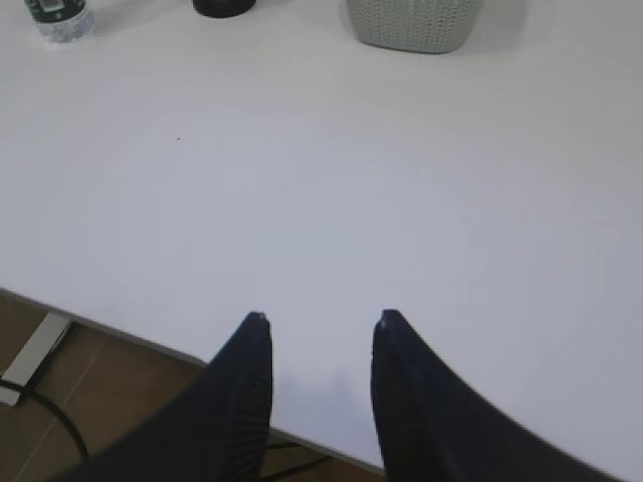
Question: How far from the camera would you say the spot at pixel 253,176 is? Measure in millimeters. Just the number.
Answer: 441

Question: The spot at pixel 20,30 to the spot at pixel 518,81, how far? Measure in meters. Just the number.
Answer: 0.580

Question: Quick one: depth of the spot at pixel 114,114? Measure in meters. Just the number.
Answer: 0.499

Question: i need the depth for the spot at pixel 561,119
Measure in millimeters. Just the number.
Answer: 467

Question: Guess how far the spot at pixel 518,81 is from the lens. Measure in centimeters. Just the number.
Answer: 50.3

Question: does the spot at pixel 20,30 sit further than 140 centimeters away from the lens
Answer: No.

